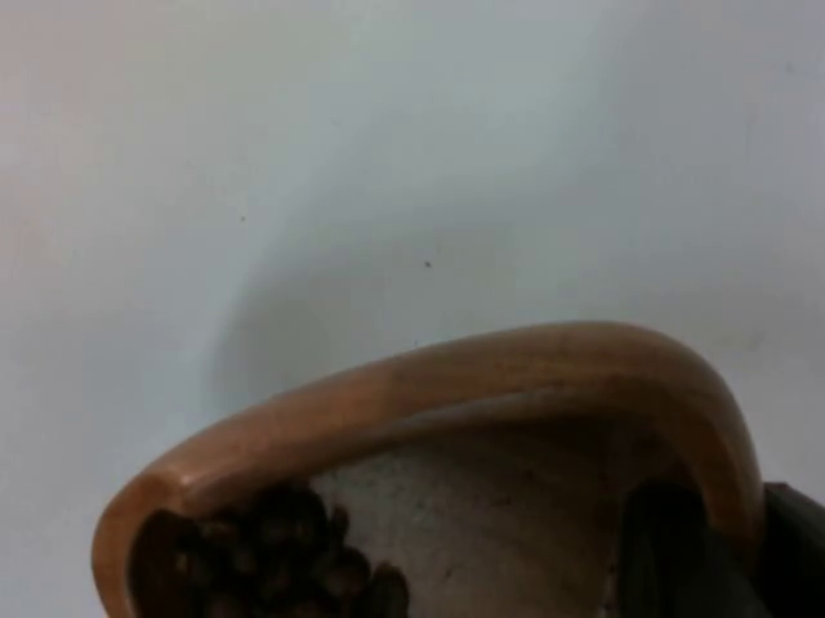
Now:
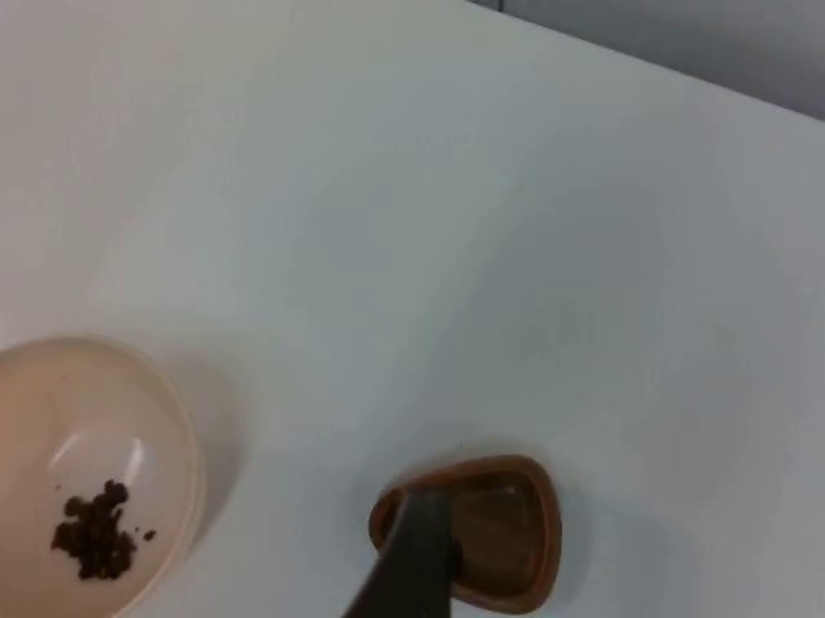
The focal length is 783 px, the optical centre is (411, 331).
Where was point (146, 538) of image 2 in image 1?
out of view
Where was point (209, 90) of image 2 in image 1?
out of view
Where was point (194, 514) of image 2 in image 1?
out of view
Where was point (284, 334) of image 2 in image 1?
out of view
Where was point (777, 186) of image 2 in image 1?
out of view
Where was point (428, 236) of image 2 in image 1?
out of view
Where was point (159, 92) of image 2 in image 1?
out of view
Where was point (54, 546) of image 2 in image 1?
out of view
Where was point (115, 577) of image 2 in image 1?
out of view
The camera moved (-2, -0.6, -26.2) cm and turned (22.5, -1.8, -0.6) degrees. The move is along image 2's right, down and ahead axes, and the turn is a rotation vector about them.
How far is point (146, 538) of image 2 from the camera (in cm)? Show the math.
Match in image 1: out of view, so can't triangulate
Estimated depth ≈ 41.5 cm
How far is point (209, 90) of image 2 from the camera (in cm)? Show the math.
Match in image 1: out of view, so can't triangulate
Estimated depth ≈ 50.8 cm
